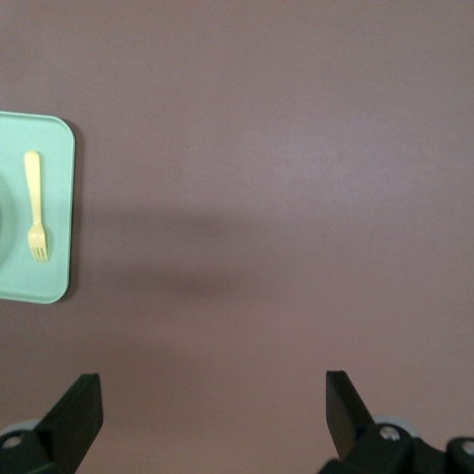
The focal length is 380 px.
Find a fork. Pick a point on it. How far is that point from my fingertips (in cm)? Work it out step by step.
Where the fingertips would meet: at (214, 377), depth ≈ 16.4 cm
Fork: at (32, 157), depth ≈ 52.9 cm
Ahead = object depth − fingertip depth = 52.9 − 16.4 = 36.5 cm
Right of the fingertips ≈ -27.8 cm
Down from the fingertips ≈ -17.3 cm
Total distance = √(ahead² + right² + down²) = √(36.5² + (-27.8)² + (-17.3)²) = 49.0 cm
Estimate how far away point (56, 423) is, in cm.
11.4
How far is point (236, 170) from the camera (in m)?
0.521
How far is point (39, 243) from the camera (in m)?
0.544
